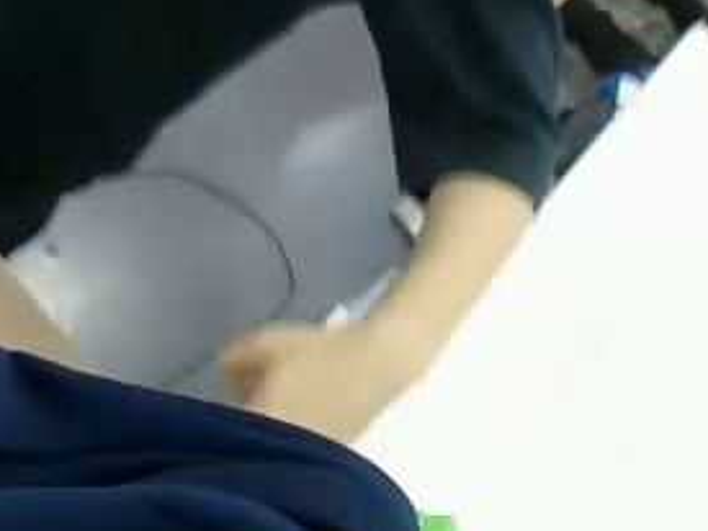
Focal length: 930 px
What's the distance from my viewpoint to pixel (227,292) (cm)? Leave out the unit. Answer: 189
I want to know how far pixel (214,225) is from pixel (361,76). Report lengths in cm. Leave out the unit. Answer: 62
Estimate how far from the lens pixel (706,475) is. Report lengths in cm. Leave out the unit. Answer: 118
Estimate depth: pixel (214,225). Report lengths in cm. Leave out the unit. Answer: 192
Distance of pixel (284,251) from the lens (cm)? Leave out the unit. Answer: 200
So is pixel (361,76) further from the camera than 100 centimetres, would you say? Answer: Yes
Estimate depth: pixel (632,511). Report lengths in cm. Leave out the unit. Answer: 107
